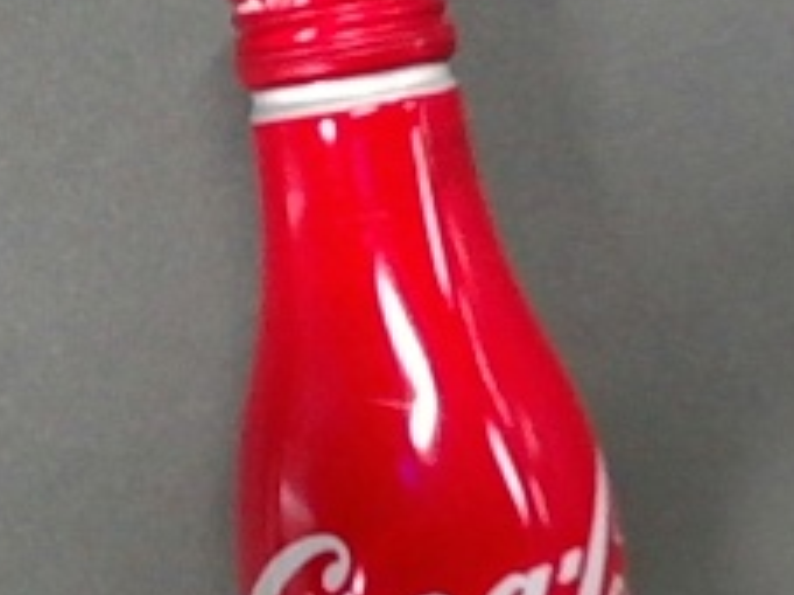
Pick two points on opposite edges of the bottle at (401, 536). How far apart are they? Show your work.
Actual size: about 4.7 cm
Edge pixels: (239, 556), (618, 510)
Size in the image = sqrt((618 - 239)^2 + (556 - 510)^2) = 382 px
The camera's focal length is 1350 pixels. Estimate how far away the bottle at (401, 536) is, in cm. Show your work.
Distance from the camera = focal length * actual size / size in the image = 1350 * 4.7 / 382 = 16.6 cm
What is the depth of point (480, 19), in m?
0.197
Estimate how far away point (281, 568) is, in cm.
15.9
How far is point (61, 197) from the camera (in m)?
0.201
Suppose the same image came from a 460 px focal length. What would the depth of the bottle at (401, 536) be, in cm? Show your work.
Distance from the camera = focal length * actual size / size in the image = 460 * 4.7 / 382 = 5.7 cm
